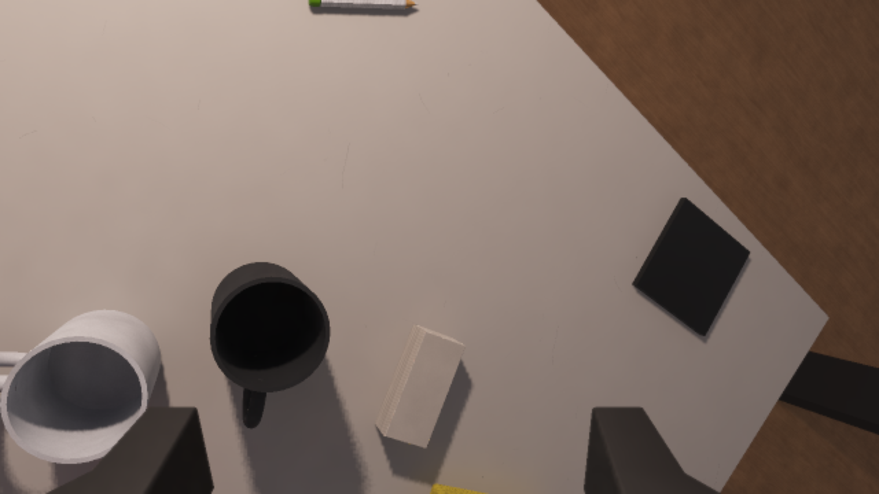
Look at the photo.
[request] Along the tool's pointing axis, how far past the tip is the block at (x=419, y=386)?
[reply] About 12.9 inches.
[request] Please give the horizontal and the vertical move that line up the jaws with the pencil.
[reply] 2.4 inches to the left and 1.9 inches up.
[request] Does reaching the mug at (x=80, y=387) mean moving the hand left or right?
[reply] Confirmed: left.
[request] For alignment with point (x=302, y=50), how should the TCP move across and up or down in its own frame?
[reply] I'd say 4.2 inches to the left and 0.6 inches up.
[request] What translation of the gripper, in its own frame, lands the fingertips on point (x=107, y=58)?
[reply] I'd say 9.2 inches to the left, 0.6 inches up and 14.6 inches forward.
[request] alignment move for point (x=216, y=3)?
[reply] Adjust 6.5 inches to the left and 1.9 inches up.
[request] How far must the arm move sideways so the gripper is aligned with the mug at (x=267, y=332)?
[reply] Approximately 5.2 inches to the left.
